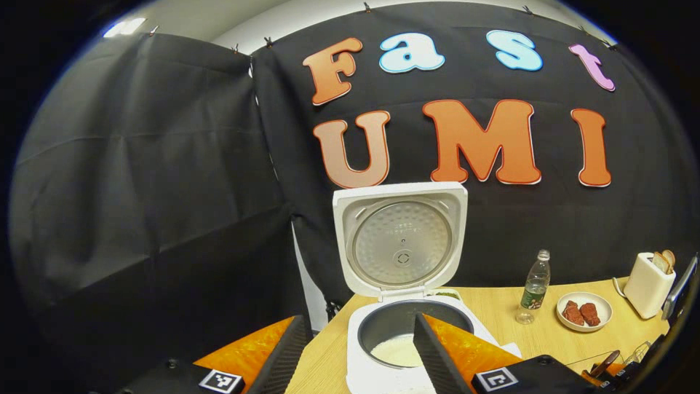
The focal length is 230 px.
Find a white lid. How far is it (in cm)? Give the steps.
Position in the image: (400, 221)
Edges: (338, 244), (464, 234)
Apparent size = √((464 - 338)² + (244 - 234)²) = 126 px
Real size ≈ 24.4 cm
Depth = focal length × real size / apparent size = 230 × 24.4 / 126 = 44.5 cm
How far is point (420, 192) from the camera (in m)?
0.371
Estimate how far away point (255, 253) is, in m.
0.880
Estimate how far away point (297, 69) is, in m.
0.844
